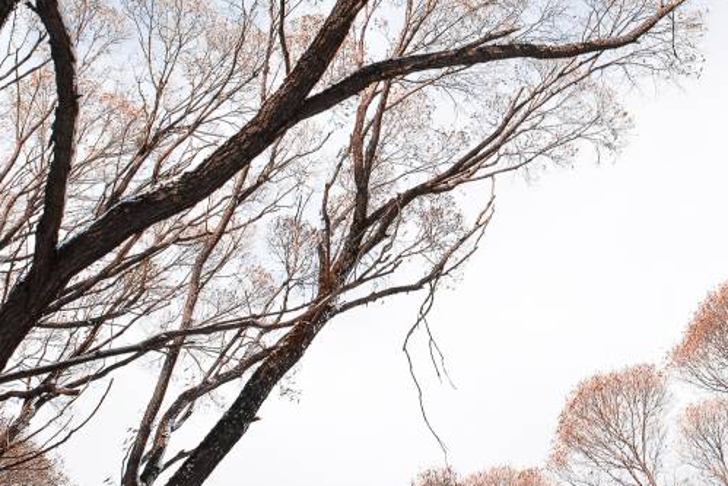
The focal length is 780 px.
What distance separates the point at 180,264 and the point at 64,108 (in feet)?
8.47

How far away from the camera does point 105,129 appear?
590 centimetres

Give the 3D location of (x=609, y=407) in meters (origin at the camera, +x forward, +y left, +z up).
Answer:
(13.45, -4.30, -2.86)

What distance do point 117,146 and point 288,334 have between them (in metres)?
3.51

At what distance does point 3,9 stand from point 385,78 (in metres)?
1.03

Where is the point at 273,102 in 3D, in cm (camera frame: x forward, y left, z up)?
(212, 24, 38)

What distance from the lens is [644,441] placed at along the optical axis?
41.7 ft

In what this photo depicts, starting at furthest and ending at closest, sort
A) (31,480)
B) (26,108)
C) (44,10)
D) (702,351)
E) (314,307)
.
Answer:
1. (702,351)
2. (31,480)
3. (26,108)
4. (314,307)
5. (44,10)

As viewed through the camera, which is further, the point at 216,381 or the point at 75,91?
the point at 216,381

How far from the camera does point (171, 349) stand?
2738 millimetres

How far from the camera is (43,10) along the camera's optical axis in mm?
1848

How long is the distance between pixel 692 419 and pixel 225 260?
1073cm

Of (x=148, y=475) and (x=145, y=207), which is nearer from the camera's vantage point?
(x=145, y=207)

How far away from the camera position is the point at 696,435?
1257cm

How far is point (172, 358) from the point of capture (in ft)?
10.6

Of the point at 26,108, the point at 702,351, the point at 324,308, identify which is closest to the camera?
the point at 324,308

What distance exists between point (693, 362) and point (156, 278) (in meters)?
10.9

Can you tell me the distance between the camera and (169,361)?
3242 mm

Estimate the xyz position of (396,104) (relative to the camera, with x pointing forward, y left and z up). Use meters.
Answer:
(4.17, -0.18, 0.75)

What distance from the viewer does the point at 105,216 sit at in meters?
2.03

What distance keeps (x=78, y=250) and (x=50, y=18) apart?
56 centimetres

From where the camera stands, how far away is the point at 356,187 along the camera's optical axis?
12.1 feet

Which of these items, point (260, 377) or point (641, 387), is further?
point (641, 387)
